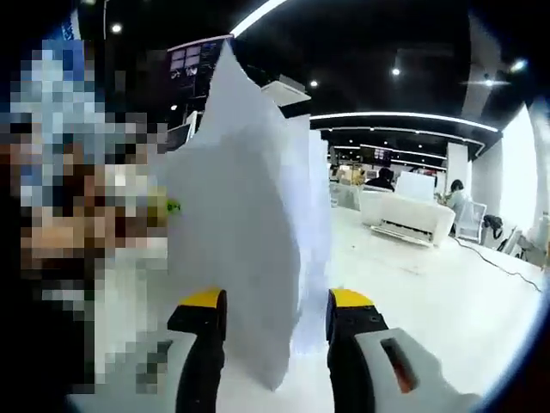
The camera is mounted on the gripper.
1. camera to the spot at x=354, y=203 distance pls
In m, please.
That's 1.070 m.
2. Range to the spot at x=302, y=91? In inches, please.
I'd estimate 111.4 in.
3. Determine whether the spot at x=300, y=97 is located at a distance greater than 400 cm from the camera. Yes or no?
No.
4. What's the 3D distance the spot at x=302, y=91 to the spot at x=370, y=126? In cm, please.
Best guess: 281.6 cm.
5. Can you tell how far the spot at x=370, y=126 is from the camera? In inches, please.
I'd say 173.9 in.
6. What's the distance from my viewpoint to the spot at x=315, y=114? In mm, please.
4294 mm, roughly.
